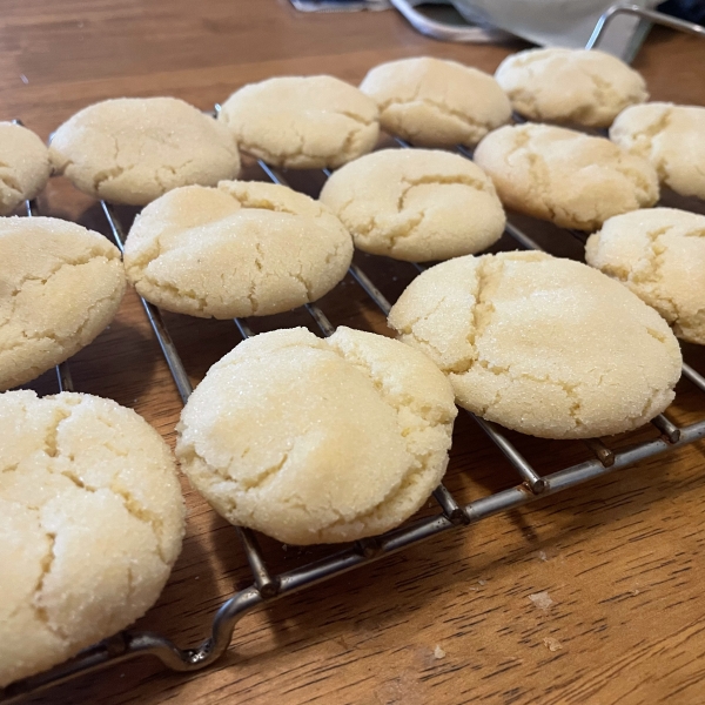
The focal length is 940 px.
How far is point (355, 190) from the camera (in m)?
0.264
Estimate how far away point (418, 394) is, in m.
0.206
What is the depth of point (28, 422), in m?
0.194
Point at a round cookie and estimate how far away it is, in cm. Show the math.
Pixel: (542, 343)
Endpoints: (401, 299), (673, 385)
Size in the image = √((673 - 401)² + (385 - 299)²) = 285 px
Physical size ≈ 6.7 cm
Depth = focal length · physical size / size in the image = 940 · 6.7 / 285 = 22.1 cm
